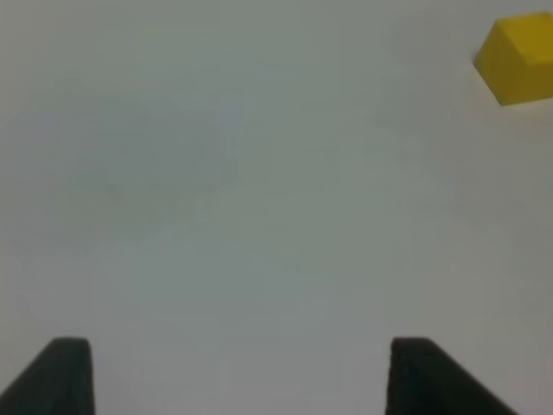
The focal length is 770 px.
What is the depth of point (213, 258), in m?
0.406
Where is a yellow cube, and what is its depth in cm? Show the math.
Location: (528, 56)
Endpoints: (501, 19), (552, 96)
Span in the image = √((552 - 501)² + (96 - 19)²) = 92 px
True span ≈ 5.7 cm
Distance = focal length × true span / span in the image = 770 × 5.7 / 92 = 47.7 cm
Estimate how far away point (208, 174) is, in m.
0.439
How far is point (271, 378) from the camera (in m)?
0.369
